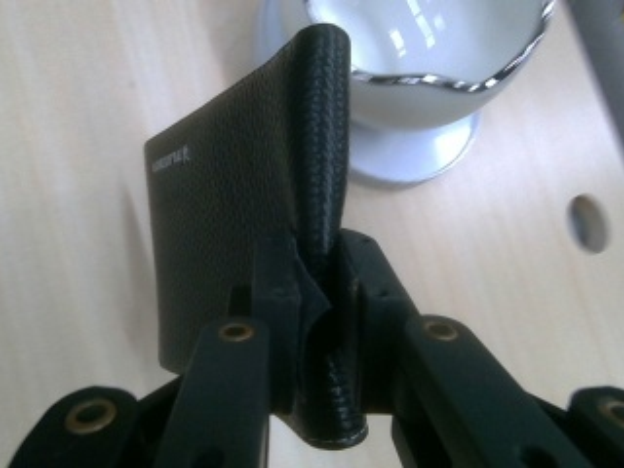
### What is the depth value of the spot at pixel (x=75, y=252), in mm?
~185 mm

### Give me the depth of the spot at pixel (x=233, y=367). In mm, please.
~60 mm

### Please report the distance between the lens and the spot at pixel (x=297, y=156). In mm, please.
~97 mm

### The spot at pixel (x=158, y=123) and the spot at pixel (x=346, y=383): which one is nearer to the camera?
The spot at pixel (x=346, y=383)

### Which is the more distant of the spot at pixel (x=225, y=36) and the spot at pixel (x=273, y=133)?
The spot at pixel (x=225, y=36)

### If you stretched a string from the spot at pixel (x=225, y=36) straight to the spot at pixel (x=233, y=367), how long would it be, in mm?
~231 mm

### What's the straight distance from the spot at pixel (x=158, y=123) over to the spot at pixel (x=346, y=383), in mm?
~175 mm

